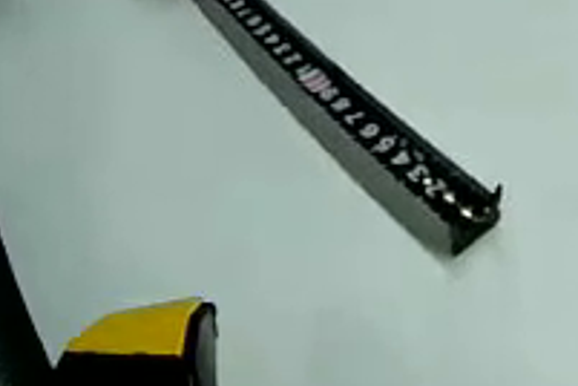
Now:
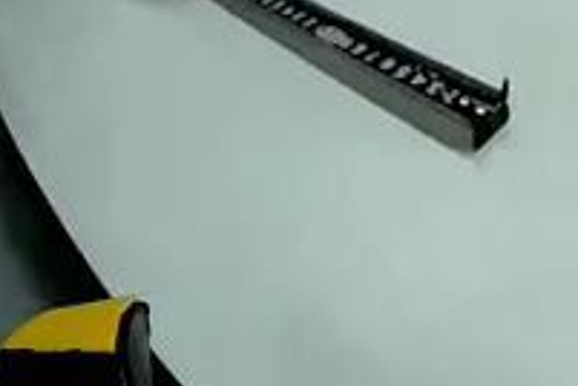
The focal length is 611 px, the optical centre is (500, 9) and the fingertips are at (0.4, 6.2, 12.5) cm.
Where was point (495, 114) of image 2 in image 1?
[481, 218]
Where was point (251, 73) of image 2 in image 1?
[228, 106]
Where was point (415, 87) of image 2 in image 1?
[396, 168]
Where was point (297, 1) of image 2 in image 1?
[283, 29]
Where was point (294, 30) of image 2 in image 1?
[275, 66]
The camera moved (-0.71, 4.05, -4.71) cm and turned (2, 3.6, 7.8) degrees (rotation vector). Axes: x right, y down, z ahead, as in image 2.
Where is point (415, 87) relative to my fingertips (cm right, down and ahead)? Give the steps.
Match in image 1: (396, 168)
Lens distortion: small
Corrected for the turn = (396, 168) rotated by (-2, -3.6, -7.8) degrees = (380, 209)
Shift in y = 209 − 87 = 122 px
Pixels from centre = 209 − 9 = 200 px
Depth = (focal length × move down − pixels from centre × move ahead) / shift = (611 × 4.05 − 200 × (-4.71)) / 122 = (2474.55 − (-942)) / 122 = 3416.55 / 122 = 28.0 cm
Right of the camera = (x − centre x) × depth / focal length = (415 − 500) × 28.0 / 611 = -3.9 cm
Down from the camera = (y − centre y) × depth / focal length = (87 − 9) × 28.0 / 611 = 3.6 cm
From the fingertips = (right, down, depth) − fingertips = (-3.9, 3.6, 28.0) − (0.4, 6.2, 12.5) = (-4.3, -2.6, 15.5) cm
Would the fingertips close on that exact spot? no
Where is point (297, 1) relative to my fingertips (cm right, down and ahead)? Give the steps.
Match in image 1: (283, 29)
Lens distortion: small
Corrected for the turn = (283, 29) rotated by (-2, -3.6, -7.8) degrees = (245, 84)
Shift in y = 84 − 1 = 83 px
Pixels from centre = 84 − 9 = 75 px
Depth = (focal length × move down − pixels from centre × move ahead) / shift = (611 × 4.05 − 75 × (-4.71)) / 83 = (2474.55 − (-353.25)) / 83 = 2827.8 / 83 = 34.1 cm
Right of the camera ≈ -11.8 cm
Down from the camera ≈ -0.5 cm
From the fingertips = (right, down, depth) − fingertips = (-11.8, -0.5, 34.1) − (0.4, 6.2, 12.5) = (-12.2, -6.7, 21.6) cm
Would the fingertips close on that exact spot? no
